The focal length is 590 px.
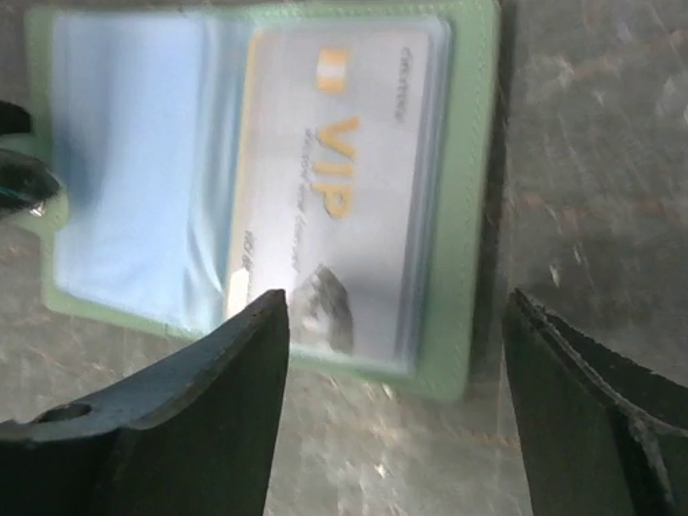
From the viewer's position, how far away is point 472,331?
6.13 inches

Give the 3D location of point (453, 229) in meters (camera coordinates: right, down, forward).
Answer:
(0.029, -0.008, 0.155)

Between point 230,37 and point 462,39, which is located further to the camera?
point 230,37

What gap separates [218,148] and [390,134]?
5.5 cm

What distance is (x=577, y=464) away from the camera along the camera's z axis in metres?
0.09

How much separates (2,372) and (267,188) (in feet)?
0.48

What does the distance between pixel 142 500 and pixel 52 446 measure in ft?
0.06

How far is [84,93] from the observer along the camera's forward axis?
199mm

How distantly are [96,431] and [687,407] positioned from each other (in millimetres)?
72

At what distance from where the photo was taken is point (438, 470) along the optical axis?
163mm

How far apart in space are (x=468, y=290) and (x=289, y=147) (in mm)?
63

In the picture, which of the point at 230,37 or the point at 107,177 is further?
the point at 107,177

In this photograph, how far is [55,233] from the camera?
8.83 inches

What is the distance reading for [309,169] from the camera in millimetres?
163

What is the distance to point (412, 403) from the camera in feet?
0.54

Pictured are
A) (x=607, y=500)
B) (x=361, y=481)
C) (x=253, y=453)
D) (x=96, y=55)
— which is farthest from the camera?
(x=96, y=55)

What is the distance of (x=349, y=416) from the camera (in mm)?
175

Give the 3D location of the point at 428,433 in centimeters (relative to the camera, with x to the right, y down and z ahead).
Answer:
(2.4, 4.8, 16.4)

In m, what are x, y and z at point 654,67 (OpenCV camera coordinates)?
(0.073, -0.045, 0.131)

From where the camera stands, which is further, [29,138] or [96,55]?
[29,138]

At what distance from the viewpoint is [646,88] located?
13.2 cm

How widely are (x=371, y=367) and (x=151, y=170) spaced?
0.09m

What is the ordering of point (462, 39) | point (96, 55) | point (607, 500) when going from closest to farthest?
point (607, 500) < point (462, 39) < point (96, 55)
